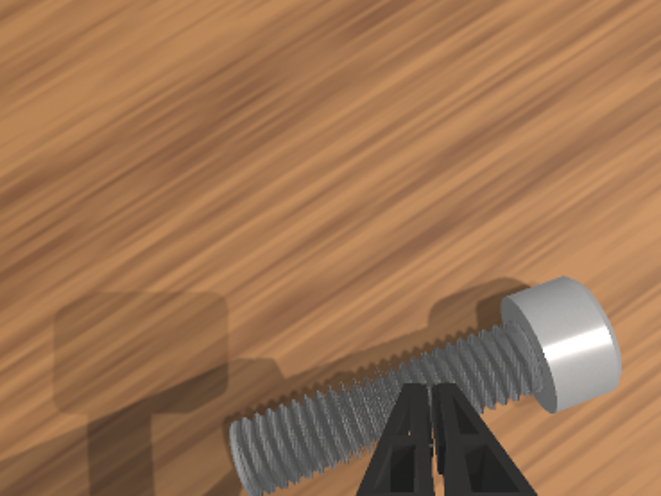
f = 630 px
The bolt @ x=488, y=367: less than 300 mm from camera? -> yes
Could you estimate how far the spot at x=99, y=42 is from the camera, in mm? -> 183 mm
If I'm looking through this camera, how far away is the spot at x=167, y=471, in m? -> 0.172 m
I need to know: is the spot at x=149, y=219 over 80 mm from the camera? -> yes
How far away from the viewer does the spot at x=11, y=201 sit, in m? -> 0.180 m
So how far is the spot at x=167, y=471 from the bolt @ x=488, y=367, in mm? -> 90 mm
